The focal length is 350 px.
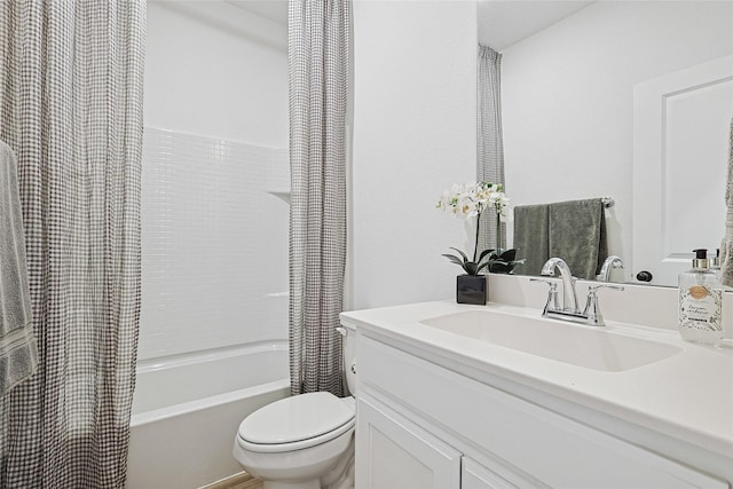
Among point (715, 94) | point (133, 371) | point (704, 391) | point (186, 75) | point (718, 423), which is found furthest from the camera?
point (186, 75)

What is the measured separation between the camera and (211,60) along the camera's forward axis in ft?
7.24

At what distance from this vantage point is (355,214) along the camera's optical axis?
1.84m

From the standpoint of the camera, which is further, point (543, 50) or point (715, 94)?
point (543, 50)

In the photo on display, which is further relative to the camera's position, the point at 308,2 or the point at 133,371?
the point at 308,2

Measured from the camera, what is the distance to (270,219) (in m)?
2.42

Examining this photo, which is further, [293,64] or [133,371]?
[293,64]

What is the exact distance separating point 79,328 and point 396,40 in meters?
1.68

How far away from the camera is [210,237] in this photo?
2.19 m

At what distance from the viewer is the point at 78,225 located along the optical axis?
124 centimetres

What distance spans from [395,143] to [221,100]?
1.35 meters

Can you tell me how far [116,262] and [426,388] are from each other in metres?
1.21

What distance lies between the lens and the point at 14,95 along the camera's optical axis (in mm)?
1124

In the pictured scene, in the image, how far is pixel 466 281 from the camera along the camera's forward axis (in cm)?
118

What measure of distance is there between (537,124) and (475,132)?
214 mm

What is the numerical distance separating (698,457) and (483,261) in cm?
87

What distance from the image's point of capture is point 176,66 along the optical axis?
209 centimetres

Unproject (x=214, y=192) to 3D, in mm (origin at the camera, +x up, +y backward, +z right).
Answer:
(323, -2205, -950)

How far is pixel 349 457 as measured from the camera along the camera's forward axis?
1.29 m

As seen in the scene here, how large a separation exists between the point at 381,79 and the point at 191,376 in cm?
192

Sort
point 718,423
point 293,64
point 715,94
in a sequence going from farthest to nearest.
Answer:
1. point 293,64
2. point 715,94
3. point 718,423

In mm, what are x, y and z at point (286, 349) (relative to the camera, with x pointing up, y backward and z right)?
(-704, -2355, -532)

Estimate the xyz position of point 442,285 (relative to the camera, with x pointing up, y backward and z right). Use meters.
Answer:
(-0.16, -1.36, 0.29)
